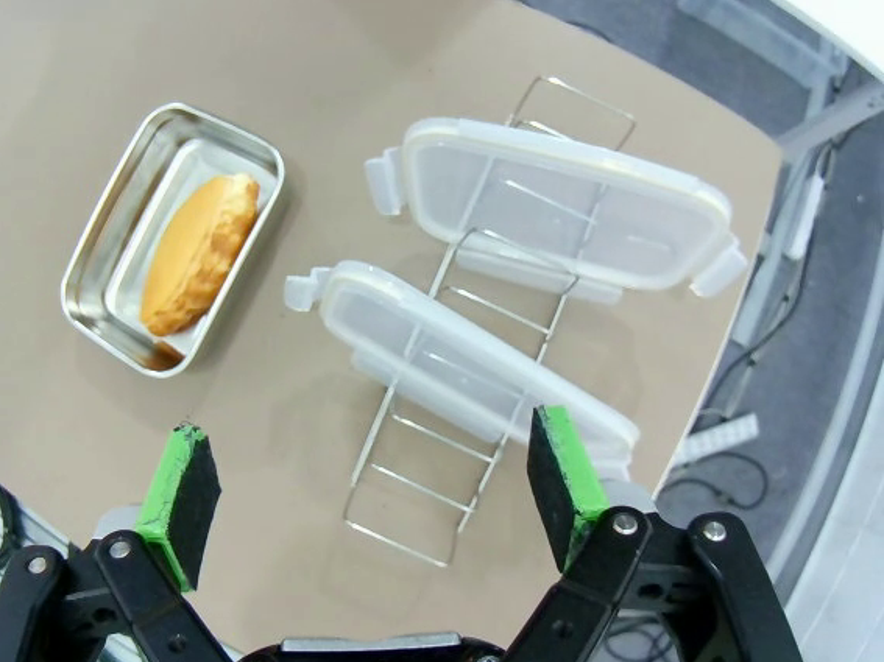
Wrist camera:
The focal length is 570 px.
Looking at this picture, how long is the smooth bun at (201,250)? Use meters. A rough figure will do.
Roughly 0.14 m.

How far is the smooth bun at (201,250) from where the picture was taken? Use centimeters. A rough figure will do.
The depth is 40 cm.

